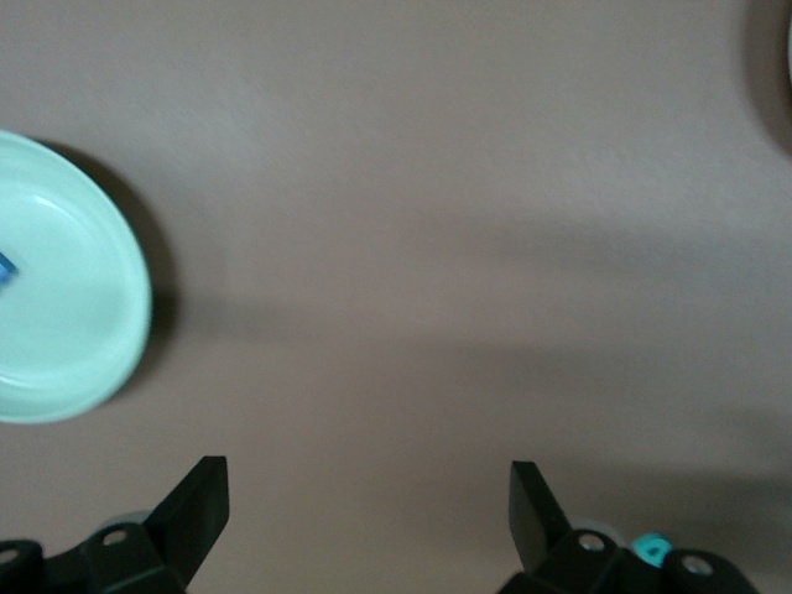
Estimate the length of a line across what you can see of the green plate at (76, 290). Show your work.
Physical size ≈ 17.2 cm
Edges: (75, 167), (75, 415)
Apparent size = 415 − 167 = 248 px
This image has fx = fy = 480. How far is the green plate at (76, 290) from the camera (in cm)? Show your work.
Depth = focal length × physical size ÷ apparent size = 480 × 17.2 ÷ 248 = 33.3 cm
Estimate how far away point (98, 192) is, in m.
0.303
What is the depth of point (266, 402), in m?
0.368
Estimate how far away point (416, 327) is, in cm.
35.4
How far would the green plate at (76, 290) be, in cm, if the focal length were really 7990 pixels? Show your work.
Depth = focal length × physical size ÷ apparent size = 7990 × 17.2 ÷ 248 = 554.1 cm
